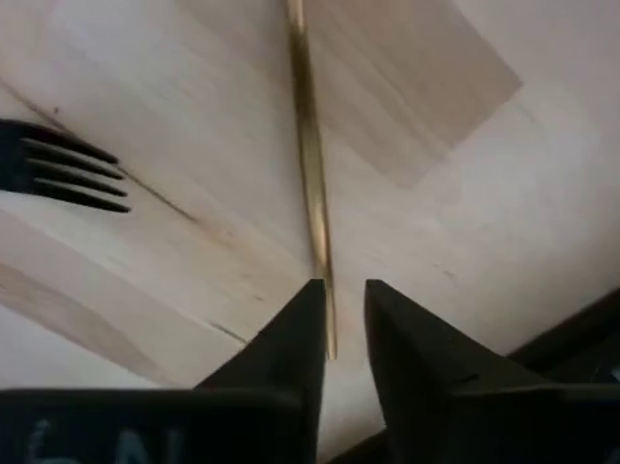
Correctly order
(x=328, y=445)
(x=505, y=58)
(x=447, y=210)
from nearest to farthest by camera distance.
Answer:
(x=505, y=58) < (x=447, y=210) < (x=328, y=445)

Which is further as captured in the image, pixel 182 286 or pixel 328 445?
pixel 328 445

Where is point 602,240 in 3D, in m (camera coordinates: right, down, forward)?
(0.091, 0.003, 0.130)

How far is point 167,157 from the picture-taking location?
0.123 m

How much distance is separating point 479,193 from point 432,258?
2.6 centimetres

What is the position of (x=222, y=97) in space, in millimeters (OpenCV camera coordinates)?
(-23, -36, 113)

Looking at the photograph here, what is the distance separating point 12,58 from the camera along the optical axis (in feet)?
0.360

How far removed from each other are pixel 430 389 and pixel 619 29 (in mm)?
96

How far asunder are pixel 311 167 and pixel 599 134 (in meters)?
0.079

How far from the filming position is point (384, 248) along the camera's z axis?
5.38 inches

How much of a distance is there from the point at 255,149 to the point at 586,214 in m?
0.100

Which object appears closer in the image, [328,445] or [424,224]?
[424,224]

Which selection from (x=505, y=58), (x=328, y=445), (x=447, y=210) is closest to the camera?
(x=505, y=58)

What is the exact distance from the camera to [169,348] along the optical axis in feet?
0.553

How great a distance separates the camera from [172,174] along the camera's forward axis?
0.126 metres

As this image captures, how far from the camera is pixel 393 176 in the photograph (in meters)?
0.123

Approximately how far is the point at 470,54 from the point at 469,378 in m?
0.079

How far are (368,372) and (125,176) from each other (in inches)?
4.52

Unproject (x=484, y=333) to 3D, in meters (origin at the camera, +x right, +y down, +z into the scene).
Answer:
(0.064, 0.037, 0.154)

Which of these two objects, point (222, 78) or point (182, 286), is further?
point (182, 286)

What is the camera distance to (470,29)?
0.101m

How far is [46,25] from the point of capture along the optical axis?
0.105 meters

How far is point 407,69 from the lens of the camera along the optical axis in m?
0.106
